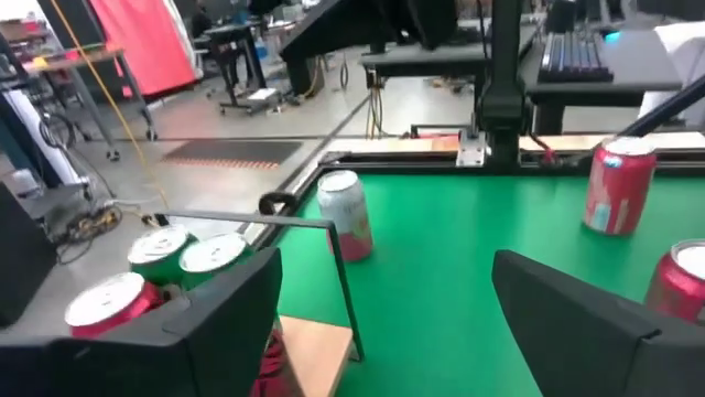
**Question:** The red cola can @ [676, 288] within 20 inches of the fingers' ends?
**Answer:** Yes

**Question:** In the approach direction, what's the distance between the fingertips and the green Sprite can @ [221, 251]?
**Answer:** Roughly 6.8 inches.

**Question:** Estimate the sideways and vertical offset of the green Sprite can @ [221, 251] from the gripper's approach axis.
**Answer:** The gripper should go 4.9 inches to the left and 3.5 inches down.

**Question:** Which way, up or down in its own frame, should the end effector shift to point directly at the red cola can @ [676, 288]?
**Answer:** To aim directly at the red cola can @ [676, 288], the end effector must shift, in its own frame, down.

